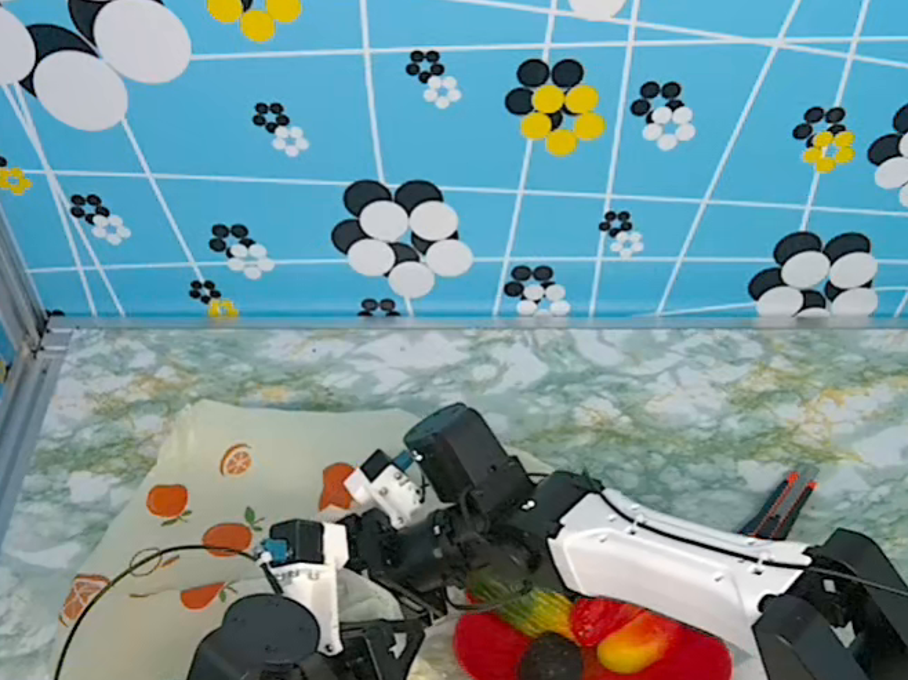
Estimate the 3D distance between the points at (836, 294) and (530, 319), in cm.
37.6
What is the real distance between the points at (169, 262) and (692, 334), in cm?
63.1
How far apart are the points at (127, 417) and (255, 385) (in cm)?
14.7
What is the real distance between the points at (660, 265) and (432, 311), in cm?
28.2
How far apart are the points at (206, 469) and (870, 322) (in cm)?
82.5
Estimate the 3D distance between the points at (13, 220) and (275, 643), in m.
0.787
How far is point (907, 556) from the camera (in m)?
1.036
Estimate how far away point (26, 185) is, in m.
1.124
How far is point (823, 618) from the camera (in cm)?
54.4
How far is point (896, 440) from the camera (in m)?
1.120
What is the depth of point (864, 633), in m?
0.613
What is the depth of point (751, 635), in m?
0.552
